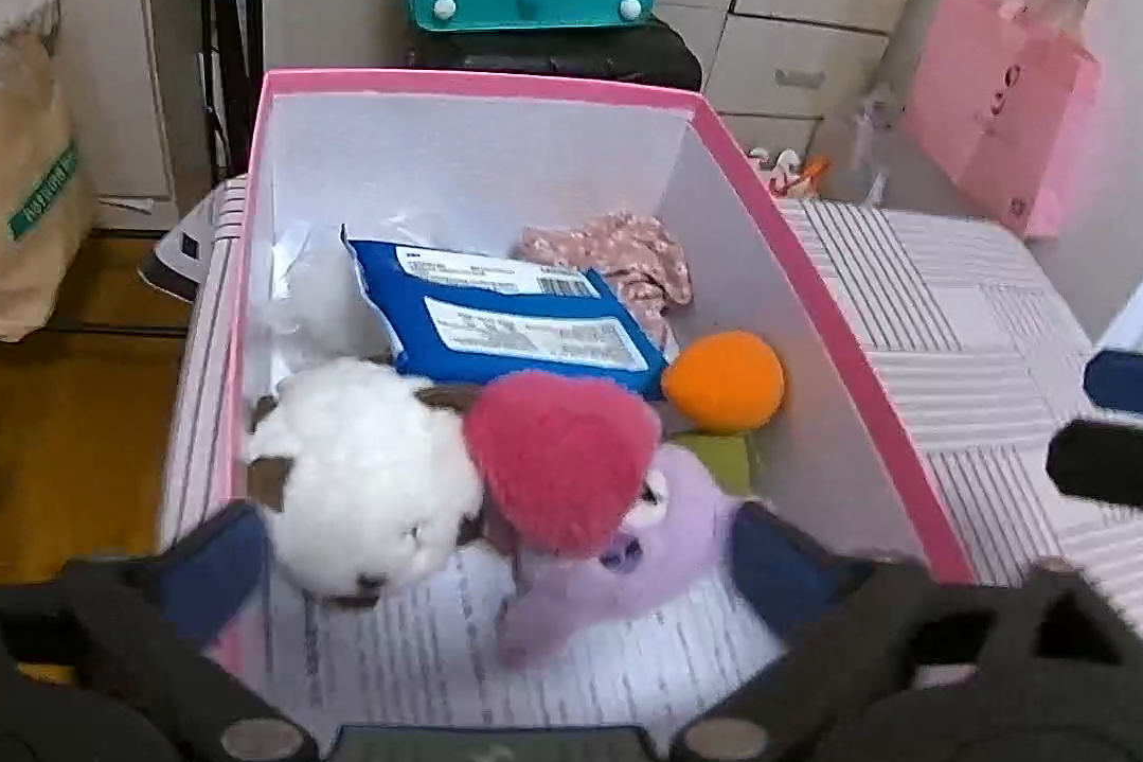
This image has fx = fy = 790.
Which appears later when sweeping across the photo from right to left, the purple plush at (667, 545) or the blue wipes pack?

The blue wipes pack

A robot computes the horizontal offset from the purple plush at (667, 545) to the white panda plush at (361, 478) in image pixels, with x increasing rightward. Is that offset positive or negative?

Negative

Picture this frame reflected across its horizontal center line. On which side of the red fuzzy plush at (561, 449), right or left, does the white panda plush at (361, 478) land?

Left

Starting a slow upward pan at the bottom of the picture, which would a viewer see before the other: the blue wipes pack or the red fuzzy plush at (561, 449)?

The red fuzzy plush

